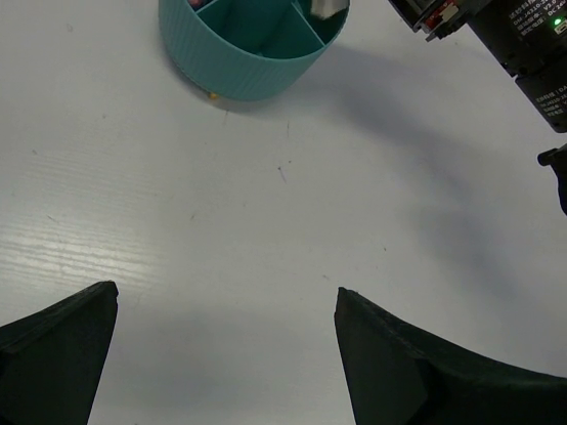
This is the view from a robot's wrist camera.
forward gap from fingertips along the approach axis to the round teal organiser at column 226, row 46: 8.5 in
